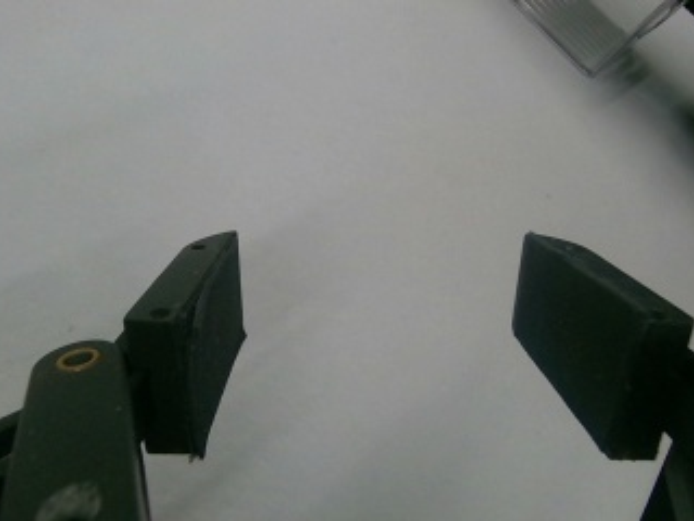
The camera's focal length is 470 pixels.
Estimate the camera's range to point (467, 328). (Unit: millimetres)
198 millimetres
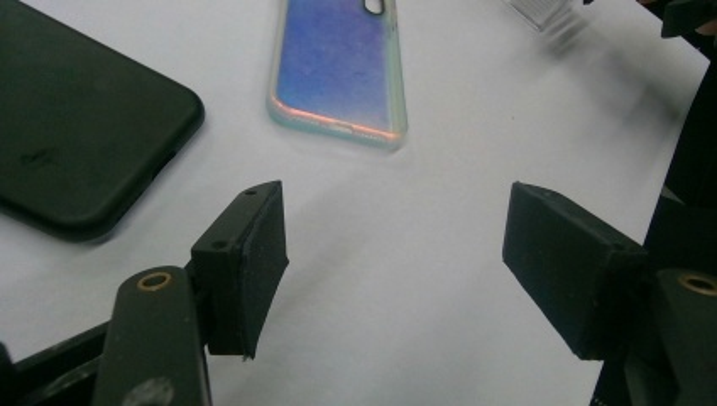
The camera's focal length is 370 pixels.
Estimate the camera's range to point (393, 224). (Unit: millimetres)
174 millimetres
